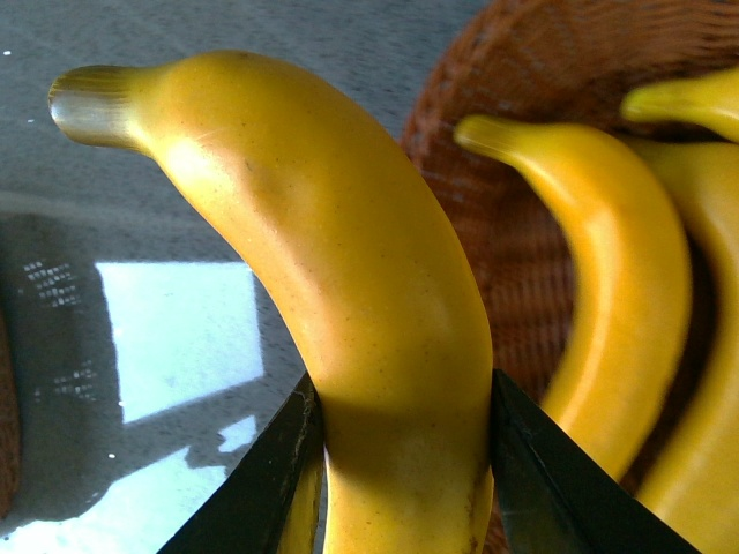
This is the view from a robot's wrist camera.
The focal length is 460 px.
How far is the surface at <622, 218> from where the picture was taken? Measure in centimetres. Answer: ~16.8 cm
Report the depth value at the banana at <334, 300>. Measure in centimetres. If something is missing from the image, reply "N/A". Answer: ~8.1 cm
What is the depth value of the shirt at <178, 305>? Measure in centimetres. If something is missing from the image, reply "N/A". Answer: N/A
